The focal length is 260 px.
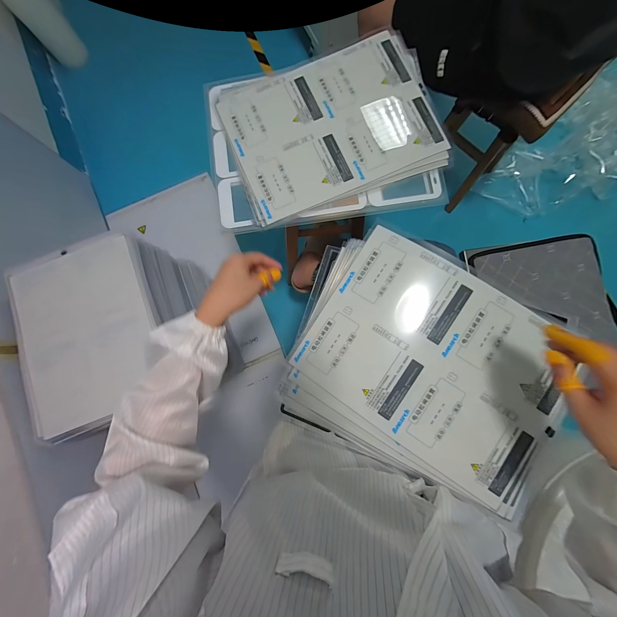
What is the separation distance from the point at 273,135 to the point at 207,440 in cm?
101.7

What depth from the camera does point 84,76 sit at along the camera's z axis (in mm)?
1382

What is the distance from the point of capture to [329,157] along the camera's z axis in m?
0.481

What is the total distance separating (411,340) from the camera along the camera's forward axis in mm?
400

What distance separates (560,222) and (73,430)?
1.789 m

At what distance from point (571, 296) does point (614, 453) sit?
1.519 feet

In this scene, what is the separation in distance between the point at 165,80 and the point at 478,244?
2073 millimetres

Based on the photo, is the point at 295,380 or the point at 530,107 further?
the point at 530,107

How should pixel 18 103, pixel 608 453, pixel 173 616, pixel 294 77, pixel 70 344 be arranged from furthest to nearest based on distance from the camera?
pixel 18 103, pixel 70 344, pixel 294 77, pixel 608 453, pixel 173 616

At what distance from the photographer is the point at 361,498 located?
28.8cm

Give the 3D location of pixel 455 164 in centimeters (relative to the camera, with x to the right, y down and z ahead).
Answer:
(51.9, -50.9, 91.9)

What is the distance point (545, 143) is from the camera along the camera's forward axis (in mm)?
1098

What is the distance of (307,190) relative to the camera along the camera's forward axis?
1.556ft

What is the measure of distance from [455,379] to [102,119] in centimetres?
208.3

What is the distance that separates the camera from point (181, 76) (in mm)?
1688

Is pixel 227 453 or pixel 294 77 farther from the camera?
pixel 227 453

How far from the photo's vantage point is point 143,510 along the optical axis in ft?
0.741

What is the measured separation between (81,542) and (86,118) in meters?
1.946

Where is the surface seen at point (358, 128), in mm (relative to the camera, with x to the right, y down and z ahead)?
(93, -337, 486)

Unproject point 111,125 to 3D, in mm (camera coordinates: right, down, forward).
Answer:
(-1131, -1049, 1491)

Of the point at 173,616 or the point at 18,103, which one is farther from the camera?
the point at 18,103

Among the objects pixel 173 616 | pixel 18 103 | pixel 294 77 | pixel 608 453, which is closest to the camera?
pixel 173 616

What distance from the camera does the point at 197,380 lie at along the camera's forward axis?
328mm
